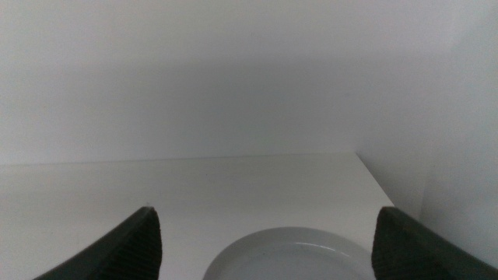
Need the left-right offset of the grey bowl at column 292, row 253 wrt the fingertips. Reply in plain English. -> Lining my fingers up with the grey bowl at column 292, row 253 takes a sideways move of 4.3 cm to the right.
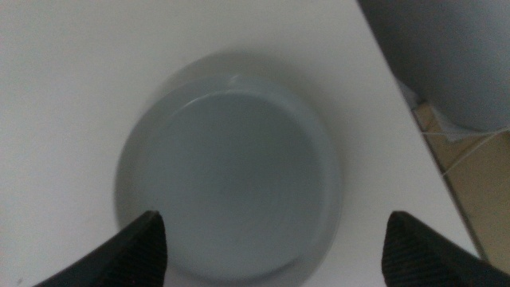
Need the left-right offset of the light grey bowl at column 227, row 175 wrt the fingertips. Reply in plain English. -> Lining my fingers up with the light grey bowl at column 227, row 175 takes a sideways move of 2.9 cm to the left.
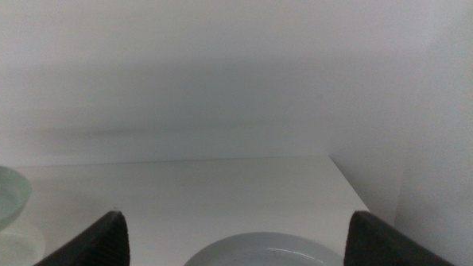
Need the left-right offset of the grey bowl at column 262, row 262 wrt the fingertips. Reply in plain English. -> Lining my fingers up with the grey bowl at column 262, row 262 takes a sideways move of 4.2 cm to the right.
